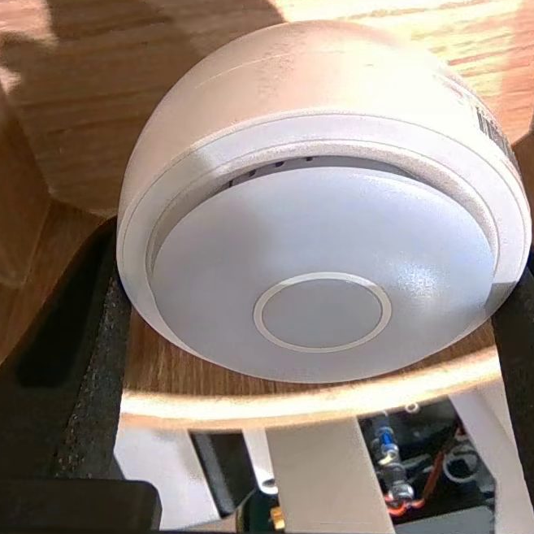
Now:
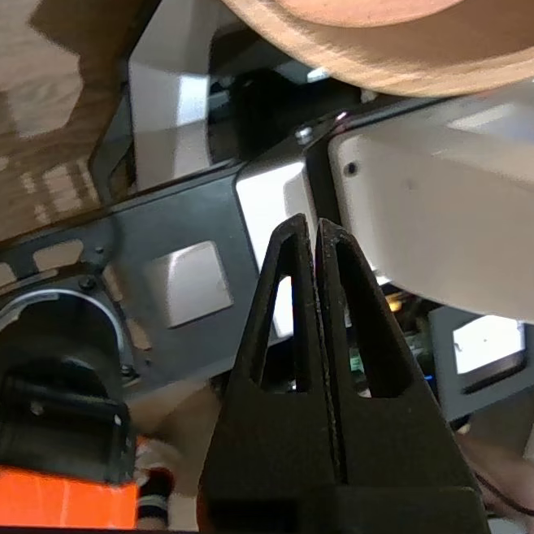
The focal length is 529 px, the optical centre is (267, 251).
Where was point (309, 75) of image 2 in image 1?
hidden
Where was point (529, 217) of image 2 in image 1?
out of view
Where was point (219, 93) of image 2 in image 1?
hidden
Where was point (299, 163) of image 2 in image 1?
hidden
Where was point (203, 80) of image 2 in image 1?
hidden
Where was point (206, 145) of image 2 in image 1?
hidden
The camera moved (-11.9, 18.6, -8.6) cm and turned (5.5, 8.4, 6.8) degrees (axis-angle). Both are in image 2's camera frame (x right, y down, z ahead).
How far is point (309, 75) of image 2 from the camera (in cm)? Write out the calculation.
Match in image 1: hidden, so can't triangulate
Estimated depth ≈ 64.2 cm
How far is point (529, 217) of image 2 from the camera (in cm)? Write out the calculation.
Match in image 1: out of view, so can't triangulate
Estimated depth ≈ 26.1 cm
